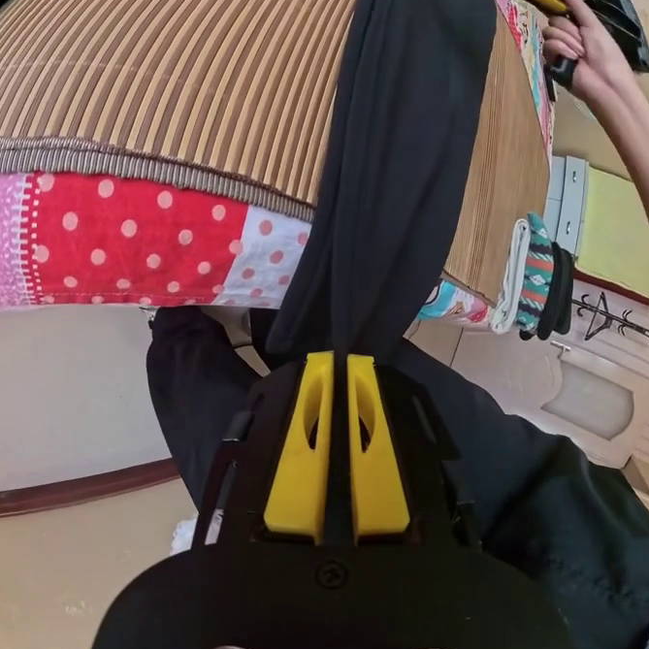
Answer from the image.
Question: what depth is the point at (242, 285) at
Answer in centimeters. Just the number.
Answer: 19.5

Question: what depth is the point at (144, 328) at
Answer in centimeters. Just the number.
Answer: 66.8

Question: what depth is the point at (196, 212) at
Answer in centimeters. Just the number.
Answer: 14.0

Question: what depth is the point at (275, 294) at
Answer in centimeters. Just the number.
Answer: 22.3

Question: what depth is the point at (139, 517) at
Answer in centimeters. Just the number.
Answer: 60.0

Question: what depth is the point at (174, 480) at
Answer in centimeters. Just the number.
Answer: 76.9

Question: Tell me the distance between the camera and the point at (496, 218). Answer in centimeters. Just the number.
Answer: 50.3

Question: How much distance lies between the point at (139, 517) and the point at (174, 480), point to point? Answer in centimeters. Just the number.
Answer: 18.7

